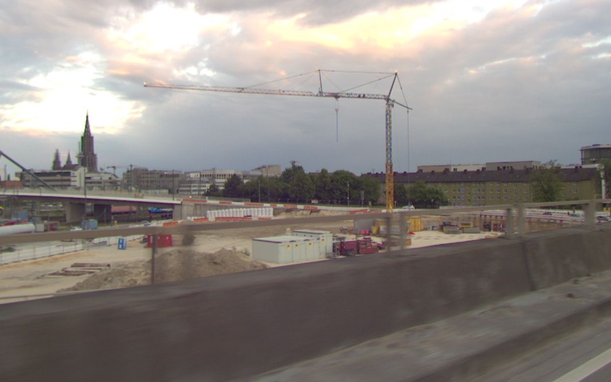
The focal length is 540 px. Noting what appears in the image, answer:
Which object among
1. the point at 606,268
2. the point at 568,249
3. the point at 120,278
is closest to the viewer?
the point at 568,249

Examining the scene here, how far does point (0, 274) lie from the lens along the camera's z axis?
247 ft

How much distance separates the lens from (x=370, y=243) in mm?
81132

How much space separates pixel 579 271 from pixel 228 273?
42267 mm

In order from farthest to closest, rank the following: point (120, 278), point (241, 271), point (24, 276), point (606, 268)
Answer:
point (24, 276)
point (241, 271)
point (120, 278)
point (606, 268)

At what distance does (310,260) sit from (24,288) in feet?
116

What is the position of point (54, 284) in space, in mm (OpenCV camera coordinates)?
(-28364, 10215, 59290)

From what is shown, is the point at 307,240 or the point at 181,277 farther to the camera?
the point at 307,240

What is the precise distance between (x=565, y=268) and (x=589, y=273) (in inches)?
26.5

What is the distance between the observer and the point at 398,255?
76.1 metres

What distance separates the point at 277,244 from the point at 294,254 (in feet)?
9.62

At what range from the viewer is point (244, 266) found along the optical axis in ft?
160

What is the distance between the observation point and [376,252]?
8121 cm

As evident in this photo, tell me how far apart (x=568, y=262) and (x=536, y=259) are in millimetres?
861

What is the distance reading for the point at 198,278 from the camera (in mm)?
46287

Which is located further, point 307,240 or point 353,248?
point 353,248

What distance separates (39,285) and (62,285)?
3125mm

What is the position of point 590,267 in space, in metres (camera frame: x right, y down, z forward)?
(3.84, 0.99, 7.71)

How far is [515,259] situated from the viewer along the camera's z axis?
6256 mm

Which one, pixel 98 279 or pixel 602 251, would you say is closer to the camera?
pixel 602 251

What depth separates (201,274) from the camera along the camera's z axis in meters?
46.5

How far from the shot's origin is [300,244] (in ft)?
242

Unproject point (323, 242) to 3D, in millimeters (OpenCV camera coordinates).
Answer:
(2325, 6894, 76396)
